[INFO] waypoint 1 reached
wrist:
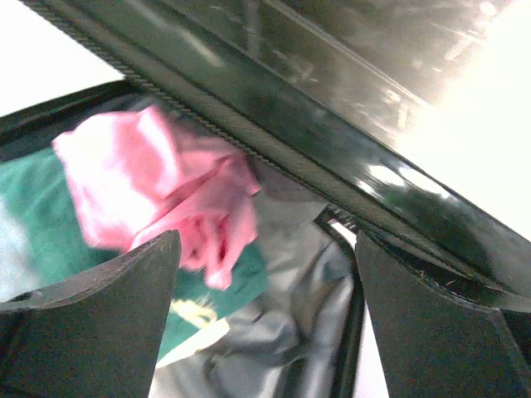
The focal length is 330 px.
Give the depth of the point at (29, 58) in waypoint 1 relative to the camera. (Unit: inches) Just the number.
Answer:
19.1
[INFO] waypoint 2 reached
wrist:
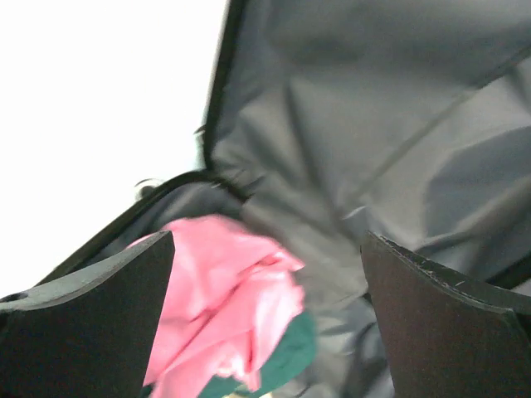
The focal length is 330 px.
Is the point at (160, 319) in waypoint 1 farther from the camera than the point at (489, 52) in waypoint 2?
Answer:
No
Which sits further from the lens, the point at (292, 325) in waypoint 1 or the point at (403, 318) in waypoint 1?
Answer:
point at (292, 325) in waypoint 1
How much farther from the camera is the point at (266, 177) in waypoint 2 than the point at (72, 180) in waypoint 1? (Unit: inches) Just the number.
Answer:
9.3
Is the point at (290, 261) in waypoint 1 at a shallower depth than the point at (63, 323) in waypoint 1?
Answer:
No
